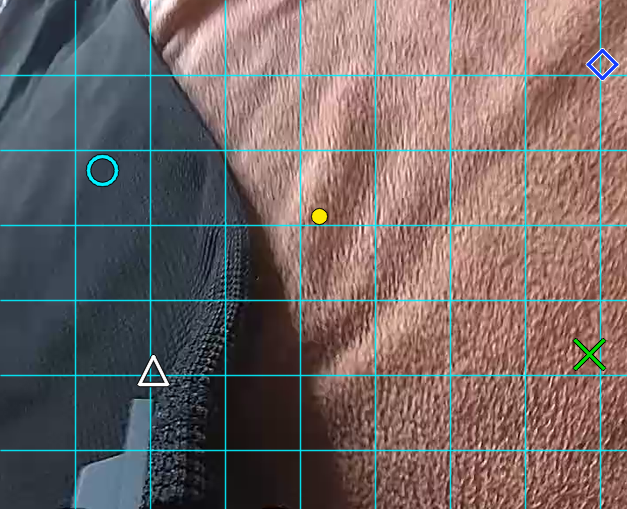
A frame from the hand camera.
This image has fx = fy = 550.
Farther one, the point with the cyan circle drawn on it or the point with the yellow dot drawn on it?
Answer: The point with the cyan circle drawn on it.
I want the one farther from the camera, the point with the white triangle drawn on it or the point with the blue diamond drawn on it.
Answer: The point with the white triangle drawn on it.
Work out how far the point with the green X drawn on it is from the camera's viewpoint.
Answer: About 9 centimeters.
